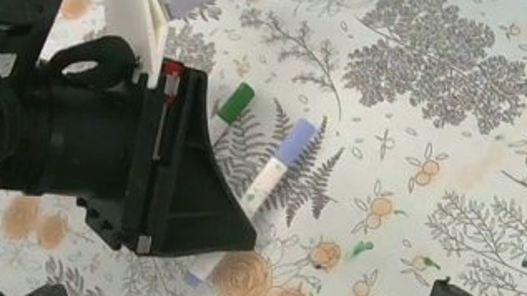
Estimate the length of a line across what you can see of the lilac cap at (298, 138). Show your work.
True span: about 3.2 cm
Edge pixels: (283, 162), (310, 122)
Span in the image = sqrt((310 - 283)^2 + (162 - 122)^2) = 48 px
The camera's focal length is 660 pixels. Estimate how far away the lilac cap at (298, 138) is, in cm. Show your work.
Depth = focal length * true span / span in the image = 660 * 3.2 / 48 = 44.0 cm
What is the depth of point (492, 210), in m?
0.360
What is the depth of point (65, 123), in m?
0.299
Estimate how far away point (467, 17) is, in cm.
40.8
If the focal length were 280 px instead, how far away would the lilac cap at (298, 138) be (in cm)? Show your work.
Depth = focal length * true span / span in the image = 280 * 3.2 / 48 = 18.7 cm
